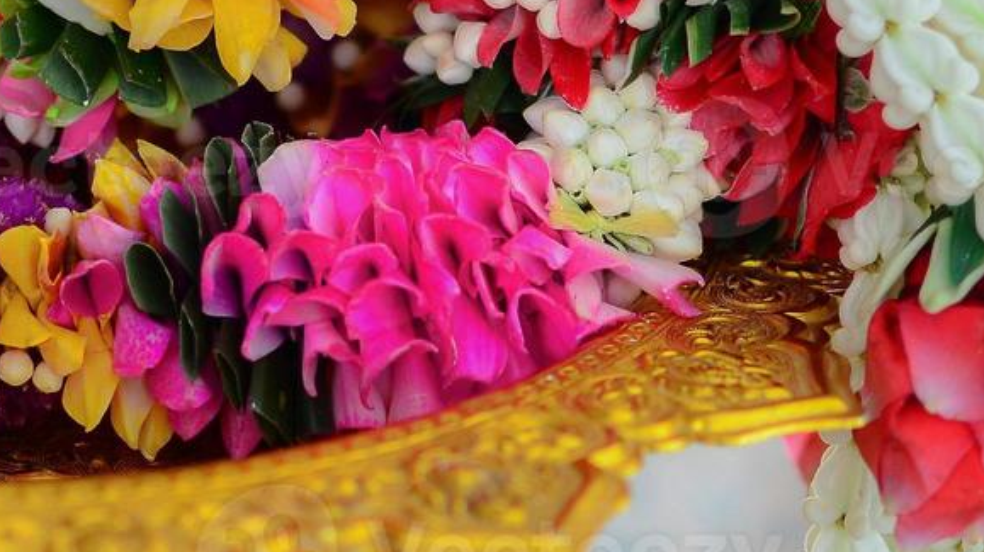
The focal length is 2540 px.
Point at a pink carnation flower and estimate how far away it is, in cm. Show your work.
Position in the image: (413, 269)
Endpoints: (203, 259), (690, 279)
Size in the image = √((690 − 203)² + (279 − 259)²) = 487 px
True size ≈ 6.1 cm
Depth = focal length × true size / size in the image = 2540 × 6.1 / 487 = 31.8 cm
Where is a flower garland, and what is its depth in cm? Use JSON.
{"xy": [439, 168], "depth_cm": 32.3}
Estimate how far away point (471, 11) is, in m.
0.342
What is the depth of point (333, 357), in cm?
31.7
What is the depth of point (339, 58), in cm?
39.1
